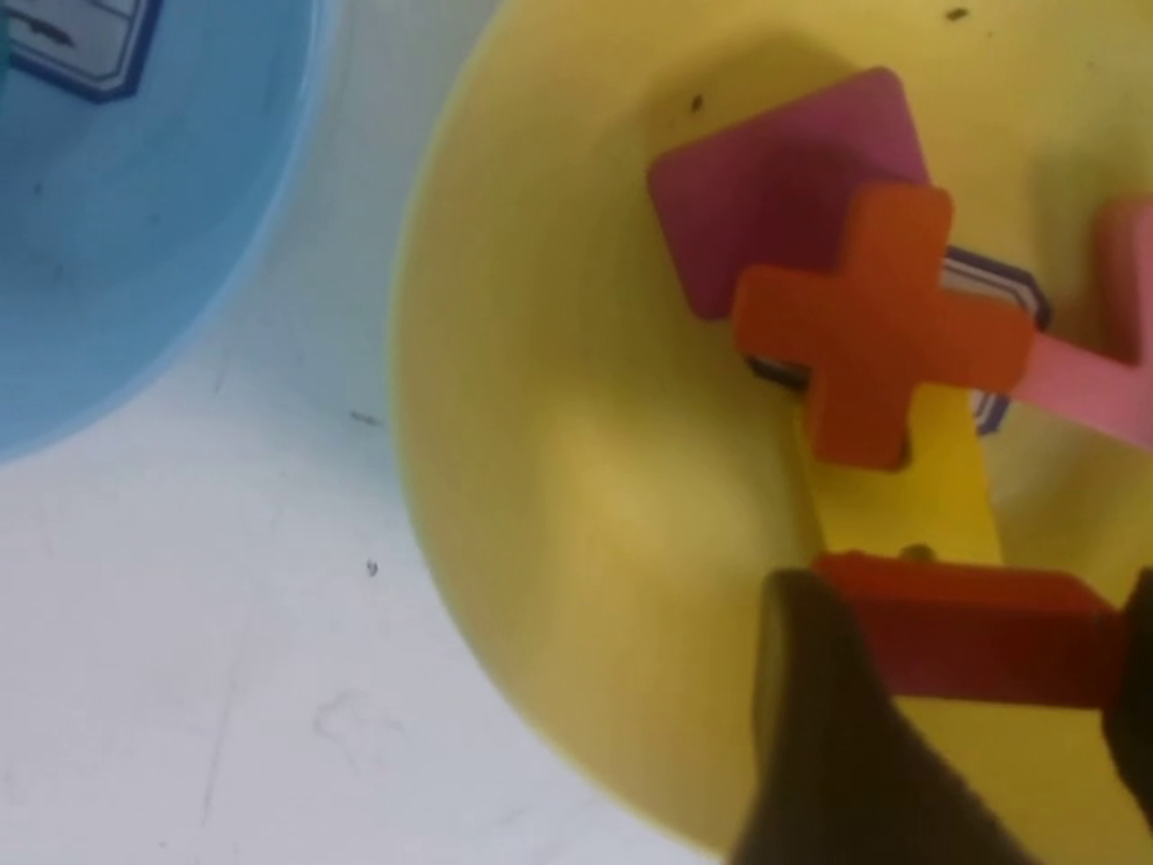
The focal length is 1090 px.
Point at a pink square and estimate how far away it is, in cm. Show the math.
Location: (793, 181)
Edge pixels: (669, 246), (918, 141)
Size in the image = √((918 − 669)² + (246 − 141)²) = 270 px
Actual size ≈ 3.3 cm
Distance from the camera = focal length × actual size / size in the image = 1090 × 3.3 / 270 = 13.3 cm
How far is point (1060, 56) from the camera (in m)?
0.138
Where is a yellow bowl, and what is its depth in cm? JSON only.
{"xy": [543, 505], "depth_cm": 15.0}
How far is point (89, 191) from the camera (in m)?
0.161
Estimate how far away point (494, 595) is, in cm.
13.3
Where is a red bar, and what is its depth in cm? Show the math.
Location: (964, 631)
Edge pixels: (960, 698), (972, 567)
Size in the image = √((972 − 960)² + (698 − 567)²) = 132 px
Actual size ≈ 1.5 cm
Distance from the camera = focal length × actual size / size in the image = 1090 × 1.5 / 132 = 12.4 cm
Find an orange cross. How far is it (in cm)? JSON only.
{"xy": [881, 327], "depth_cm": 13.1}
